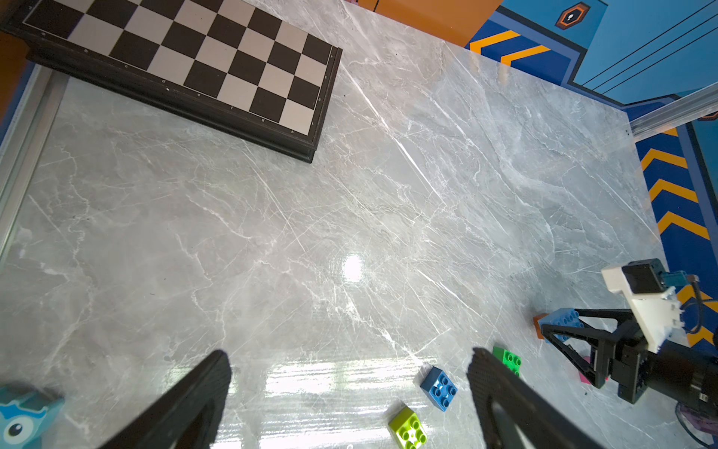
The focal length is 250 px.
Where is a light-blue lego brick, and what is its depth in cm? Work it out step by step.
Pixel: (439, 388)
Edge pixels: (430, 399), (448, 377)
Size in pixels = sqrt((448 - 430)^2 + (399 - 377)^2) = 28 px
True size: about 3.4 cm
Distance from the camera = focal length * true size / size in pixels = 250 * 3.4 / 28 = 30.4 cm
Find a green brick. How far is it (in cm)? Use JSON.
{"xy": [514, 359], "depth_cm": 36.0}
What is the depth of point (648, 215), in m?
0.596
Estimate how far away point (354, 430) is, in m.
0.292
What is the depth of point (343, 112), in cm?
38.1
